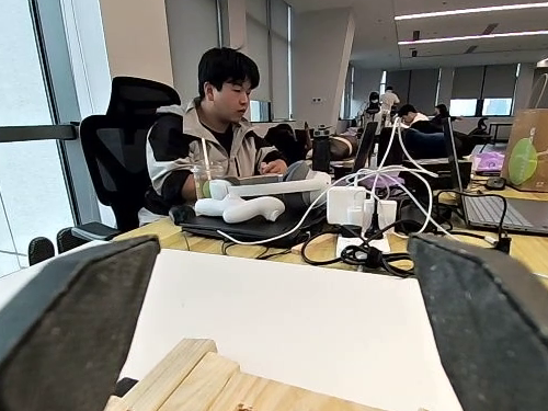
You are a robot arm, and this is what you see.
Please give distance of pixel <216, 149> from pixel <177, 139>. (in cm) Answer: 12.4 cm
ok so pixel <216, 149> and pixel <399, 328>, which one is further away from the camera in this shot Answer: Pixel <216, 149>
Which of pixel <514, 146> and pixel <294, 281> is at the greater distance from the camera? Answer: Pixel <514, 146>
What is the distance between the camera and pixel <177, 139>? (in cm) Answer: 105.4 cm
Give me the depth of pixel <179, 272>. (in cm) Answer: 52.7 cm
